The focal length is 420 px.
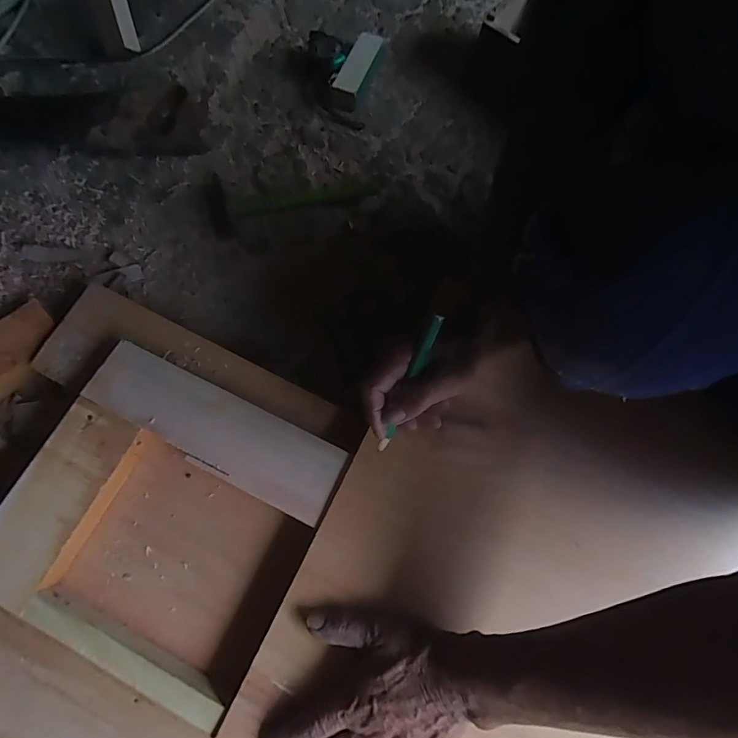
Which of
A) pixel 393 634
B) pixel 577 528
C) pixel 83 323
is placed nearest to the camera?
pixel 393 634

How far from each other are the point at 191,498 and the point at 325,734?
23.4cm

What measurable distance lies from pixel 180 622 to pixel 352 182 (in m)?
0.588

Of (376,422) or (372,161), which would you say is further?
(372,161)

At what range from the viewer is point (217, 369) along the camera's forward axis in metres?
0.468

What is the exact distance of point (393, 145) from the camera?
0.647 meters

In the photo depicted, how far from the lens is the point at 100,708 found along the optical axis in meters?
0.345

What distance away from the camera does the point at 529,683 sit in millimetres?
280

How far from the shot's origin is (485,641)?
32.0 centimetres

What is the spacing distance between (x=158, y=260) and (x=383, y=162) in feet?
1.182

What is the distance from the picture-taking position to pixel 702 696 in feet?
0.733

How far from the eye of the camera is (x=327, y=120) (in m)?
0.643

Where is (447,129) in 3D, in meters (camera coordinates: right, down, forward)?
(0.125, -0.380, 0.665)

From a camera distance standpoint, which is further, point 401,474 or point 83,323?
point 83,323

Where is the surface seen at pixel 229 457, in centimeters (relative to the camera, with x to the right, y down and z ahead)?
(-13.6, 8.7, 40.8)

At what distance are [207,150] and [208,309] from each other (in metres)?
0.253

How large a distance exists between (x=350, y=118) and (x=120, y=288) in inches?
16.58

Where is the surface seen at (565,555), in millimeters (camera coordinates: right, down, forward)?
(185, 177, 395)

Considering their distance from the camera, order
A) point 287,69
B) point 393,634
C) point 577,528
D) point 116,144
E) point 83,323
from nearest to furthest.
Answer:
point 393,634 → point 577,528 → point 83,323 → point 116,144 → point 287,69

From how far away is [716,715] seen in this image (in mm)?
216

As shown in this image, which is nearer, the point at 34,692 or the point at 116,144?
the point at 34,692

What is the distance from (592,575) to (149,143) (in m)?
0.768

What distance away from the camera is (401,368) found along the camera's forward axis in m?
0.353
